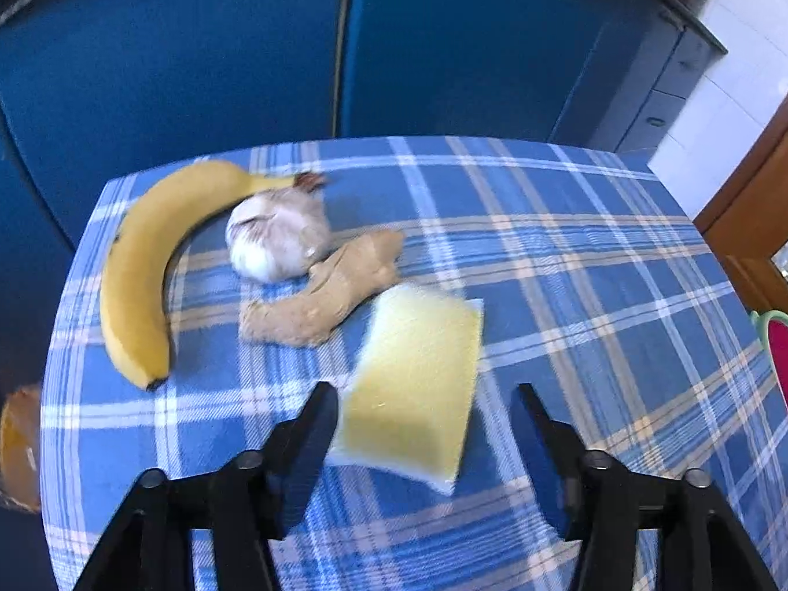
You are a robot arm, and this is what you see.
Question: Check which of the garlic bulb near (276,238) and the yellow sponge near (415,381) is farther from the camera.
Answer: the garlic bulb

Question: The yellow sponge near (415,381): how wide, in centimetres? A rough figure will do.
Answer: ~5 centimetres

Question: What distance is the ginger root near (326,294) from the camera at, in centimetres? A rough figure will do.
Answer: ~16 centimetres

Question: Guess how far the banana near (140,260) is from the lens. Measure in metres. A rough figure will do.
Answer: ~0.14 metres

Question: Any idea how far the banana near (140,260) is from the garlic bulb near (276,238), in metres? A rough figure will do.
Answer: ~0.08 metres

